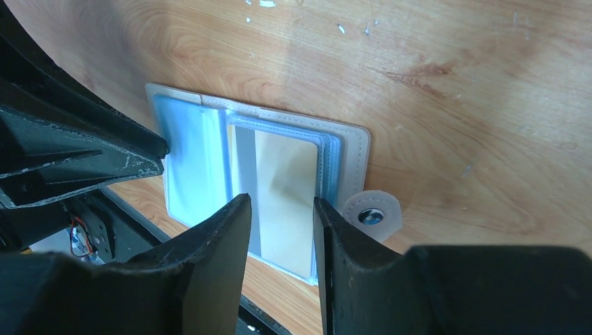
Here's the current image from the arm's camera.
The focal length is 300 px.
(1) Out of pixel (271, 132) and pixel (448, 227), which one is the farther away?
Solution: Pixel (271, 132).
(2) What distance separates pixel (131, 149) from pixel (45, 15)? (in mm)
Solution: Around 175 mm.
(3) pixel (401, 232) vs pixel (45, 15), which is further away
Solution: Pixel (45, 15).
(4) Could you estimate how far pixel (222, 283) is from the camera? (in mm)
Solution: Around 92 mm.
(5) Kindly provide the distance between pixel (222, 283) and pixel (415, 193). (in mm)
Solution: Around 87 mm.
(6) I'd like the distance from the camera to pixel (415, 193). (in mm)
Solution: Around 129 mm.
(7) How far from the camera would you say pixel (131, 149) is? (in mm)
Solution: Around 179 mm.
